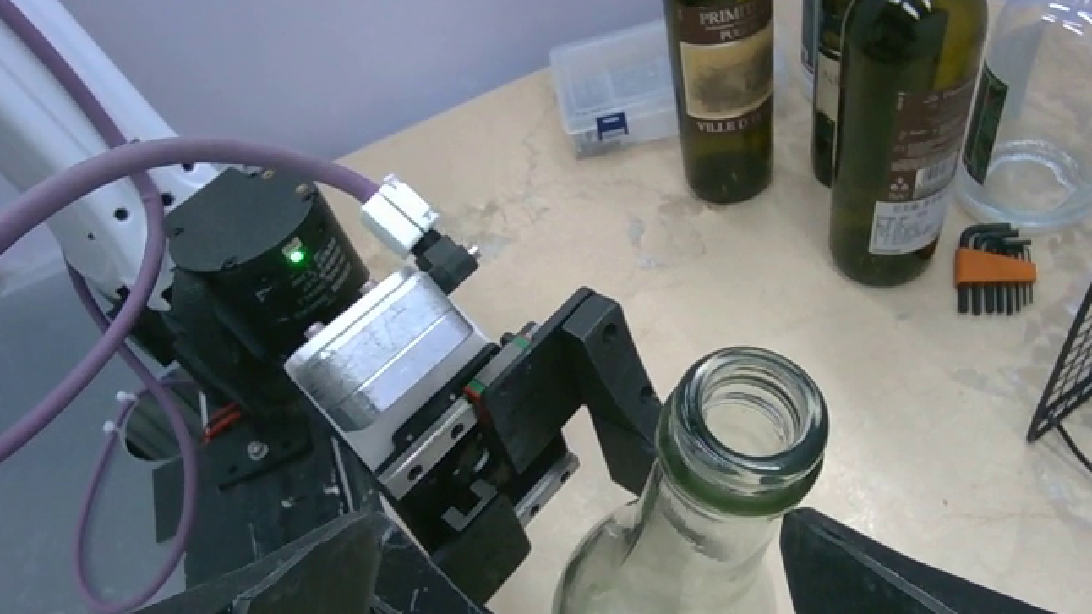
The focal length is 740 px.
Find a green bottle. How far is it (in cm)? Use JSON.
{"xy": [710, 19], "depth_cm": 47.8}
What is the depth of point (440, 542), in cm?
27.2
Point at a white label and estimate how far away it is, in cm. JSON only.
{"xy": [903, 222], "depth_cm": 46.8}
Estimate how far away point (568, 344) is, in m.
0.270
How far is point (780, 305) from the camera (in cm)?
53.0
